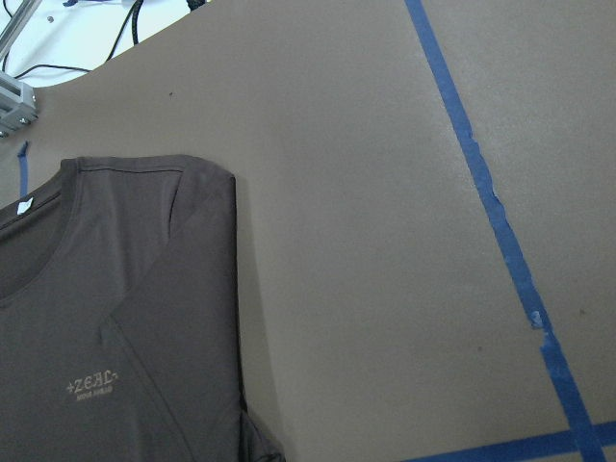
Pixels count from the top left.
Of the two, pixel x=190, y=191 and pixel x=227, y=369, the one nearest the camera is pixel x=227, y=369.
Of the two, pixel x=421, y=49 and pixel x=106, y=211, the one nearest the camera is pixel x=421, y=49.
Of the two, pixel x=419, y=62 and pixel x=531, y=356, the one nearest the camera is pixel x=531, y=356.
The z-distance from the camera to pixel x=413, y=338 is 10.2 inches.
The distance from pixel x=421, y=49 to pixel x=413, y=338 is 7.7 inches.
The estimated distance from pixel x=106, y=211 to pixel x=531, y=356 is 13.4 inches.
